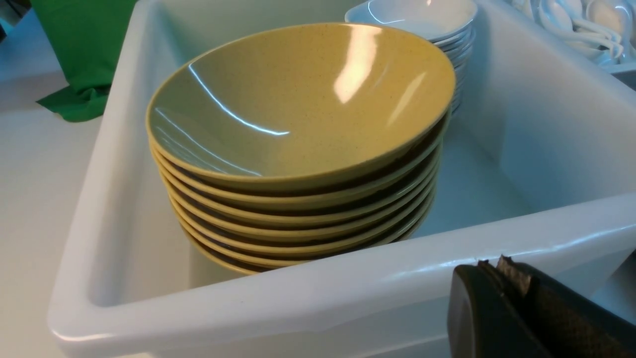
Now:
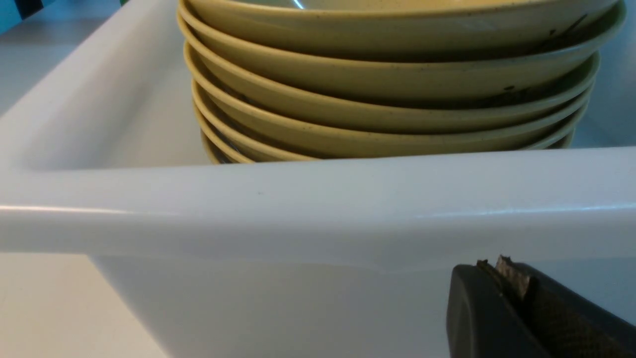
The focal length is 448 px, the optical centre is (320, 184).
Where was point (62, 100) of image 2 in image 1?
[94, 236]
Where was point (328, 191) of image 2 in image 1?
[278, 292]
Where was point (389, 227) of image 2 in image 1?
[310, 307]
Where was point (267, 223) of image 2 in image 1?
[250, 316]
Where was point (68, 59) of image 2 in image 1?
[83, 198]
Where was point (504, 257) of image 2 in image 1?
on the gripper
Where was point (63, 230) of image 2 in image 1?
[146, 339]
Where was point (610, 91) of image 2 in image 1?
[476, 107]
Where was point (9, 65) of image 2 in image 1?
out of view
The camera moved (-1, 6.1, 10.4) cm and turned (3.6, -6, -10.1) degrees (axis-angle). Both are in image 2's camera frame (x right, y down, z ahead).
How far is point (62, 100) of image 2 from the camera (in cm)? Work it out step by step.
Same point in image 1: (94, 236)
Lens distortion: small
Corrected for the turn = (94, 236) rotated by (-3.6, 6, 10.1) degrees = (141, 227)
Disparity in y = 227 - 100 = 127 px
Pixels from centre = 227 - 184 = 43 px
Depth = (focal length · move down - pixels from centre · move ahead) / disparity = (448 · 6.1 - 43 · 10.4) / 127 = (2732.8 - 447.2) / 127 = 2285.6 / 127 = 18.0 cm
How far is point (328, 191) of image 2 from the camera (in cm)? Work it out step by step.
Same point in image 1: (278, 292)
Lens distortion: small
Corrected for the turn = (278, 292) rotated by (-3.6, 6, 10.1) degrees = (304, 316)
Disparity in y = 316 - 191 = 125 px
Pixels from centre = 316 - 184 = 132 px
Depth = (focal length · move down - pixels from centre · move ahead) / disparity = (448 · 6.1 - 132 · 10.4) / 125 = (2732.8 - 1372.8) / 125 = 1360 / 125 = 10.9 cm
